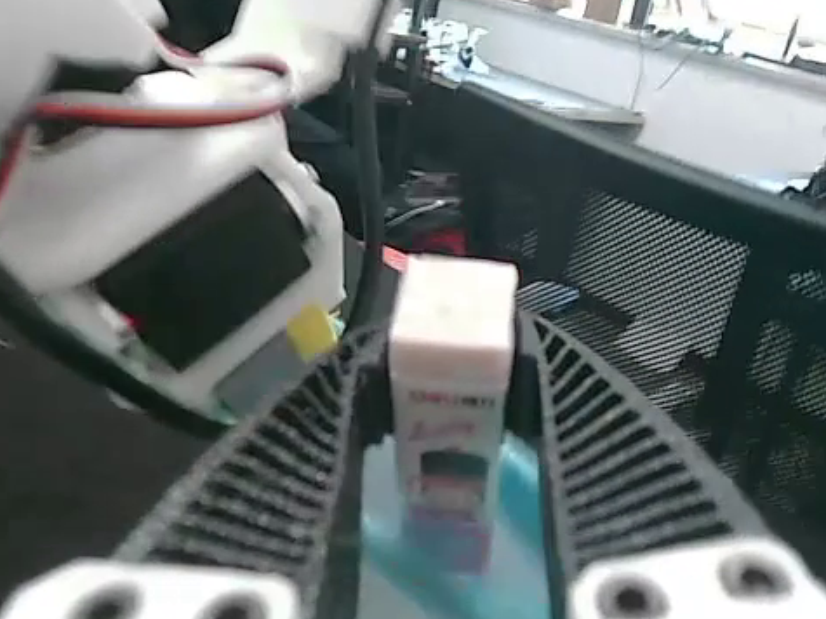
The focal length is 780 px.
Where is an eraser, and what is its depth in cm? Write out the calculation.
Position in the image: (451, 390)
Opposite edges: (392, 407), (503, 419)
Size in pixels = √((503 − 392)² + (419 − 407)²) = 112 px
Physical size ≈ 1.8 cm
Depth = focal length × physical size / size in pixels = 780 × 1.8 / 112 = 12.5 cm
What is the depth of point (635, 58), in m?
2.750
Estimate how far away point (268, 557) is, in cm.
8.0
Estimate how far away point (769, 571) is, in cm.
7.7
